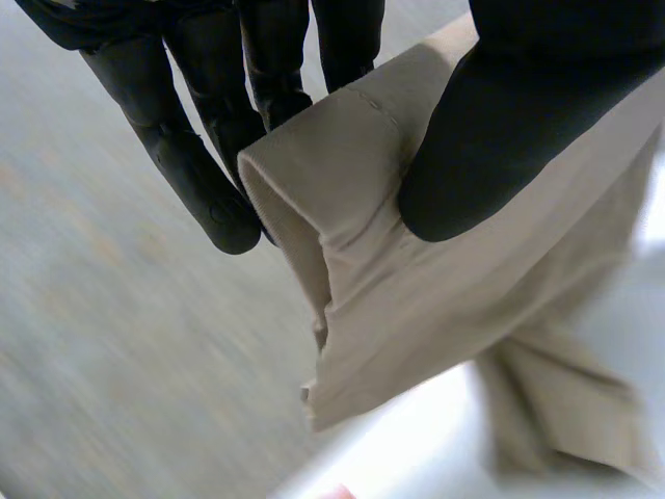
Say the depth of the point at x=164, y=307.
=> 0.603 m
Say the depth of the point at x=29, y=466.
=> 0.563 m
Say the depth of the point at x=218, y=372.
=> 0.601 m
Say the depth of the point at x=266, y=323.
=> 0.607 m
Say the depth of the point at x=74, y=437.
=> 0.573 m
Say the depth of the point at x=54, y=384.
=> 0.575 m
